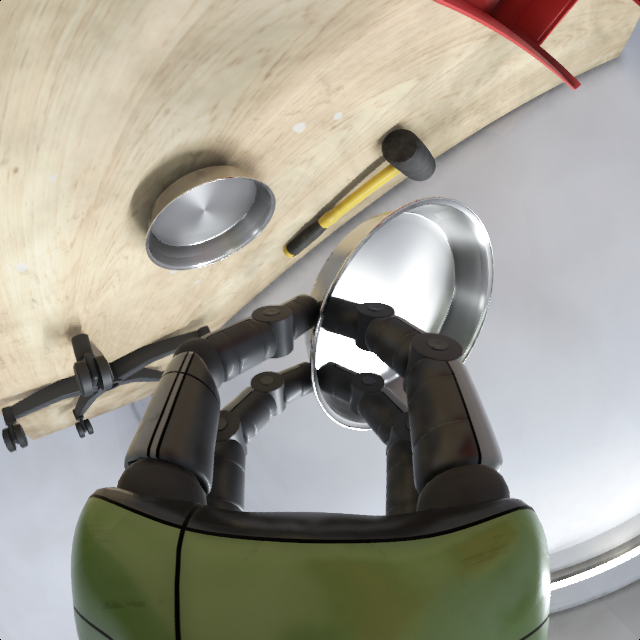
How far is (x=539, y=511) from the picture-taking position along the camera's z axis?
1.325ft

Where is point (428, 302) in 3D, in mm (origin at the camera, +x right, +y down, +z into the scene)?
(79, -13, 188)

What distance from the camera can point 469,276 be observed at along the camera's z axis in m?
0.181

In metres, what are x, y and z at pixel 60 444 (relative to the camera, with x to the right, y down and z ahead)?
(-1.466, 0.703, 0.918)

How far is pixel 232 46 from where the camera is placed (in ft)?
0.373

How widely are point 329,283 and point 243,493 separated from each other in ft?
0.294

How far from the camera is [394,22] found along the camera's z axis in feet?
0.417

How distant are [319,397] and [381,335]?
55 mm

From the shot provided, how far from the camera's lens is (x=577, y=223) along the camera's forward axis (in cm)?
31.8

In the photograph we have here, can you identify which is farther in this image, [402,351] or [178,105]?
[178,105]

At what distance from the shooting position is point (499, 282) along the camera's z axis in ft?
1.382

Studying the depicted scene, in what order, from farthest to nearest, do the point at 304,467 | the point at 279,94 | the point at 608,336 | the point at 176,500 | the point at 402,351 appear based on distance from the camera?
1. the point at 304,467
2. the point at 608,336
3. the point at 279,94
4. the point at 402,351
5. the point at 176,500

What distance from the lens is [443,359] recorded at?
73 mm

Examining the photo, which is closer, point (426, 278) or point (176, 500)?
point (176, 500)

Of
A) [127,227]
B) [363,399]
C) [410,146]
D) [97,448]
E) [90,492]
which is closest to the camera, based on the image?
[363,399]

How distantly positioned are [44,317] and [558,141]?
897mm

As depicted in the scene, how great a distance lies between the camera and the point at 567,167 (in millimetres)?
301

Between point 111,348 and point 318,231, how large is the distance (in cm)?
48.8

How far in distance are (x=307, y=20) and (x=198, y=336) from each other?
0.628 meters

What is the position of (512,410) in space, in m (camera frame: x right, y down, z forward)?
(0.392, 0.184, 0.437)

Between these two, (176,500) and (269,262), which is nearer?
(176,500)

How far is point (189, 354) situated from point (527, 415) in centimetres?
60.7

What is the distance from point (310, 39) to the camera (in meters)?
0.131
